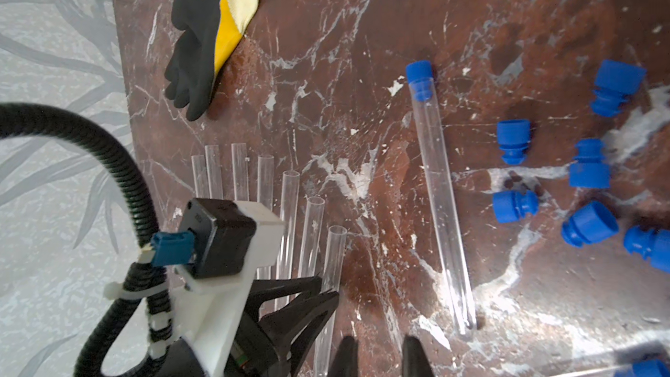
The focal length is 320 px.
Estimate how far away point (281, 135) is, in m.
0.32
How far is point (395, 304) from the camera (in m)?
0.24
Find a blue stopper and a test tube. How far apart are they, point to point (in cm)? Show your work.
Blue stopper: at (590, 226), depth: about 14.2 cm
Test tube: at (428, 120), depth: about 20.4 cm
Offset in the image plane: about 8.0 cm
Depth offset = 20.4 - 14.2 = 6.2 cm
Straight-line distance = sqrt(offset in the image plane^2 + depth offset^2) = sqrt(8.0^2 + 6.2^2) = 10.1 cm
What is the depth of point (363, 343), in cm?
27.0
